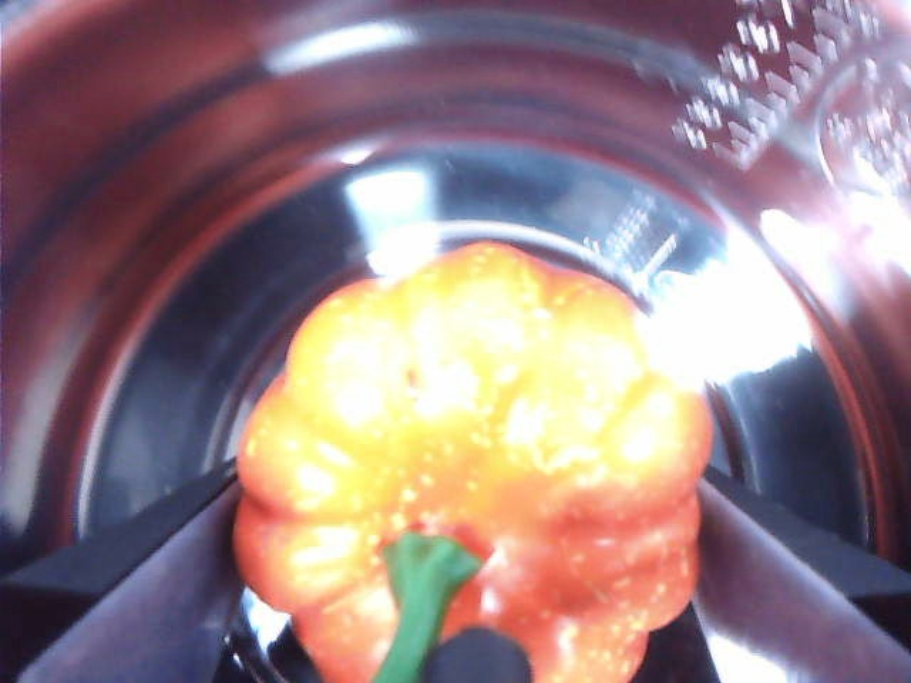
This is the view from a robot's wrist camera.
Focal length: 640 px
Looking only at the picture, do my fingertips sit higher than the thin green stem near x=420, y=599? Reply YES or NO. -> YES.
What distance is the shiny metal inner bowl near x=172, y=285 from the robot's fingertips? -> The shiny metal inner bowl near x=172, y=285 is 8.4 cm away.
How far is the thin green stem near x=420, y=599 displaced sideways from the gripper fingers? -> Close to 0.6 cm left.
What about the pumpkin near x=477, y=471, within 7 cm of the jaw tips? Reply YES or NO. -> YES
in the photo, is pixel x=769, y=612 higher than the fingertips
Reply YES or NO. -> NO.
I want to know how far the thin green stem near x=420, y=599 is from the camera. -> It's roughly 8.4 cm from the lens.
